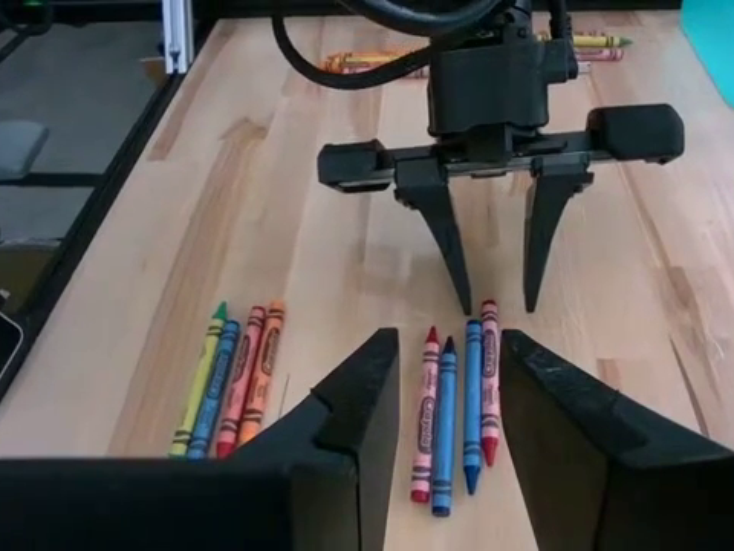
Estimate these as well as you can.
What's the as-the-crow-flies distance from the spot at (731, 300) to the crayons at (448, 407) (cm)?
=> Going straight from the spot at (731, 300) to the crayons at (448, 407) covers 18.1 cm.
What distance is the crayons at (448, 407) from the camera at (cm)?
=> Measured from the camera, the crayons at (448, 407) is 24.4 cm away.
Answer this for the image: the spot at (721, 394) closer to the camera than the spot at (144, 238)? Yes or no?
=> yes
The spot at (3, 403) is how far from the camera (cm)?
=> Looking through the camera, the spot at (3, 403) is about 27.8 cm away.
